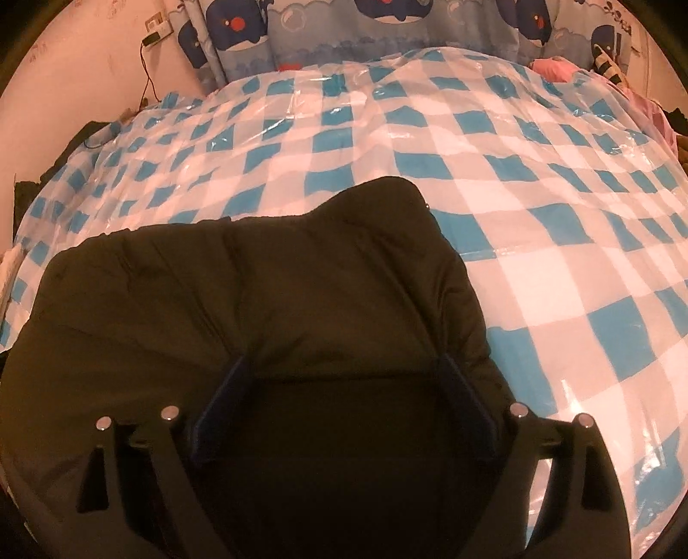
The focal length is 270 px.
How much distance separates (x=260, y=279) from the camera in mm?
153

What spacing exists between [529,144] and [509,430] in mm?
394

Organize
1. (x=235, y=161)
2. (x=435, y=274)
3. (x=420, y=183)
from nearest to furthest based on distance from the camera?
(x=435, y=274) → (x=420, y=183) → (x=235, y=161)

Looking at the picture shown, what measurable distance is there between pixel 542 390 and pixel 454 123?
0.355 meters

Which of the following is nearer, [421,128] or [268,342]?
[268,342]

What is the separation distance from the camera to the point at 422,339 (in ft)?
0.430

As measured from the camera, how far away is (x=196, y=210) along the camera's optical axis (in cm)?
31.8

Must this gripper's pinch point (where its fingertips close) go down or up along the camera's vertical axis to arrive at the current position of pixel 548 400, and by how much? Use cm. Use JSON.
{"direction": "down", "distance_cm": 2.3}

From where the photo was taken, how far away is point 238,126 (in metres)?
0.414

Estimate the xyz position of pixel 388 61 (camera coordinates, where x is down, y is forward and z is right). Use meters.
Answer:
(-0.530, 0.447, 0.103)

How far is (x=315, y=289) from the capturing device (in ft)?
0.492

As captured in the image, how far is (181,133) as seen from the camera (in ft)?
1.587

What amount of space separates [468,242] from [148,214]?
48.6 centimetres

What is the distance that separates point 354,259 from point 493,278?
90 millimetres

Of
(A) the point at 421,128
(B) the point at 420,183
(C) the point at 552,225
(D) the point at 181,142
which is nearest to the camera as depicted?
(C) the point at 552,225

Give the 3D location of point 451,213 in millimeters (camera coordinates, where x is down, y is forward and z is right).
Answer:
(-59, 197, 86)

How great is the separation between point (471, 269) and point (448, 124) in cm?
26.7

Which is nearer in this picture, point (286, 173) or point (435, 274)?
point (435, 274)

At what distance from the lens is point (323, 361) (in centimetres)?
13.8

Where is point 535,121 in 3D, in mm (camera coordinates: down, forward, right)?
(-282, 293, 323)

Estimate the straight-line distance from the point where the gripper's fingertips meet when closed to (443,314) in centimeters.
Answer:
5.6

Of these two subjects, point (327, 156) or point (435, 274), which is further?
point (327, 156)

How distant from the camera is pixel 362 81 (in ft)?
1.336

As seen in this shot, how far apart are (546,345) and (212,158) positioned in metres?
0.534

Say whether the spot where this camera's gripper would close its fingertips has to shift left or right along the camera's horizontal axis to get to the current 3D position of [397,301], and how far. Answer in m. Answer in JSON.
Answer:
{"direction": "right", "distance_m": 0.027}

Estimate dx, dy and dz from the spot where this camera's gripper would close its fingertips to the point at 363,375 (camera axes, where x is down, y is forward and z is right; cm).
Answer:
(1.0, 0.5, 0.9)

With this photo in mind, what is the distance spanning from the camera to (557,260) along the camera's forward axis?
0.150 meters
